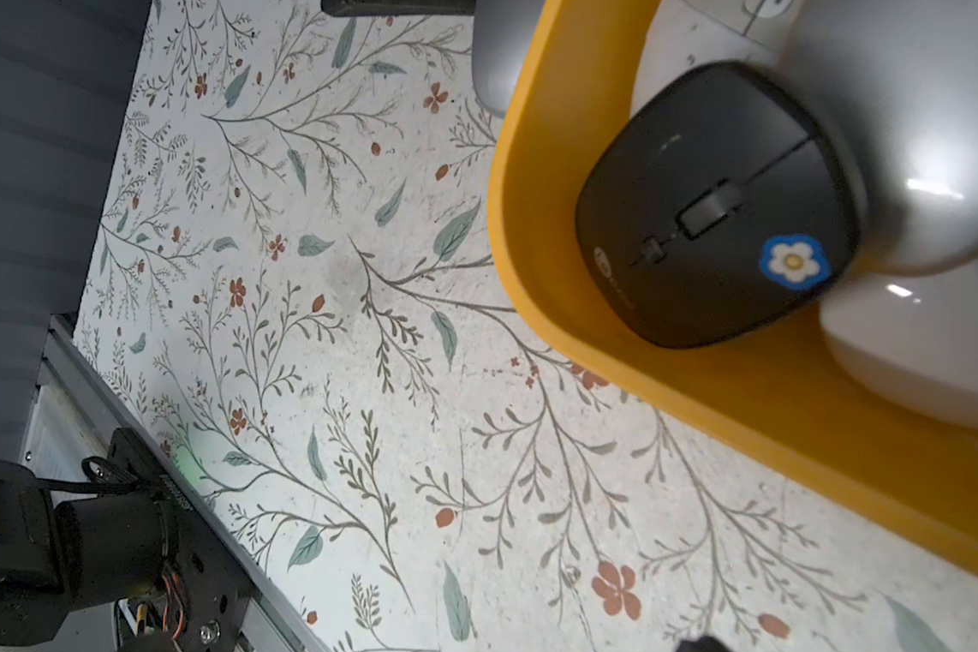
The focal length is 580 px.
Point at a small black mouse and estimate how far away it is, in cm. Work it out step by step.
Pixel: (719, 203)
Endpoints: (647, 105), (777, 318)
Size in pixels = sqrt((777 - 647)**2 + (318 - 105)**2) = 250 px
True size ~ 5.5 cm
Distance = focal length * true size / size in pixels = 580 * 5.5 / 250 = 12.8 cm
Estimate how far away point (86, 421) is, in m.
0.506
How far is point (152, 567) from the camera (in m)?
0.375
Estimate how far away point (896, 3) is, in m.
0.120
